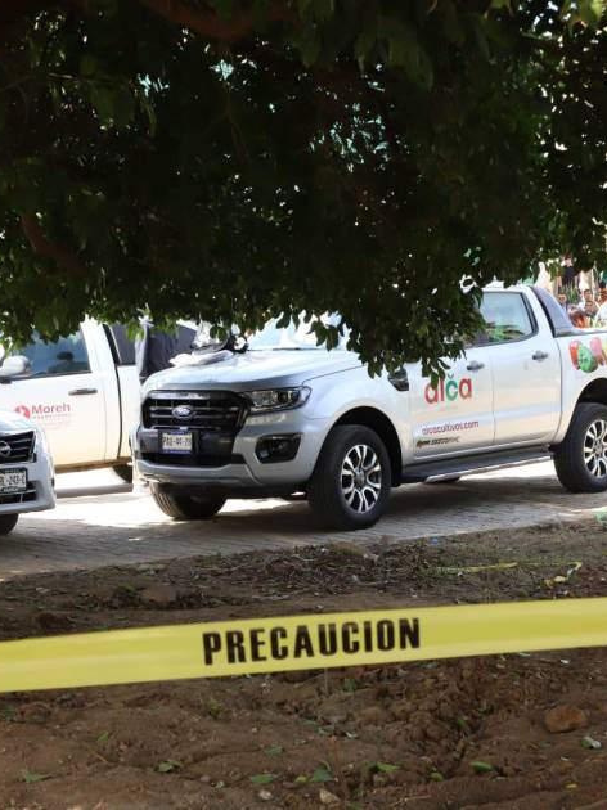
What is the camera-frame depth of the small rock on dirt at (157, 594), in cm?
776.6
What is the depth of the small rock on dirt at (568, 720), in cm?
528.1
